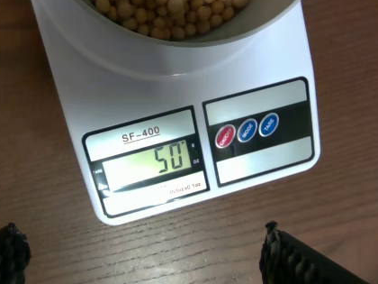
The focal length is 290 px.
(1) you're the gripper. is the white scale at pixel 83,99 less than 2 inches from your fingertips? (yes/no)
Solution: no
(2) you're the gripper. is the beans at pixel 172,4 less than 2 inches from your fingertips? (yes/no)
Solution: no
